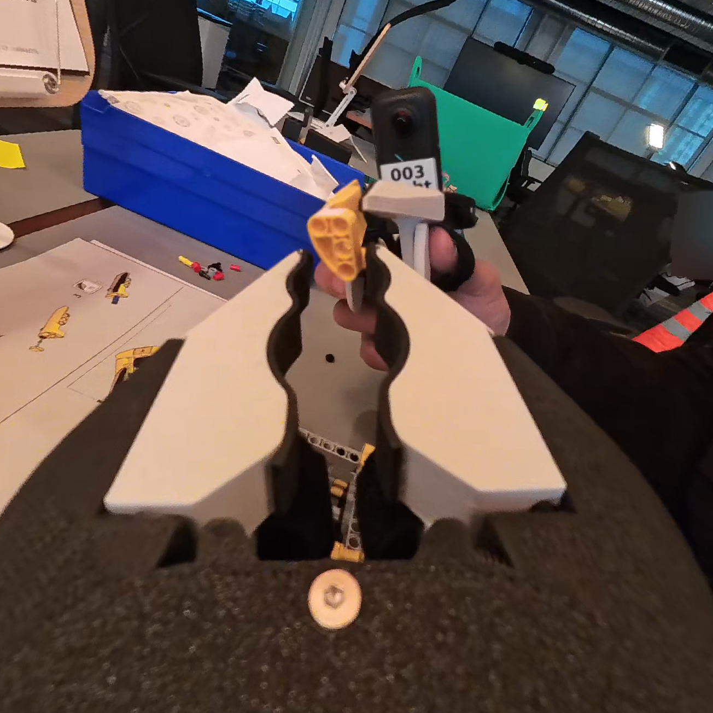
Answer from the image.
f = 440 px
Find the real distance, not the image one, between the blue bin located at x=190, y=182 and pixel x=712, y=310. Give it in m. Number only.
2.242
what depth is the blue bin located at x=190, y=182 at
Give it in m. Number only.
0.422
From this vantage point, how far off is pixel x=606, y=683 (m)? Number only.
0.050
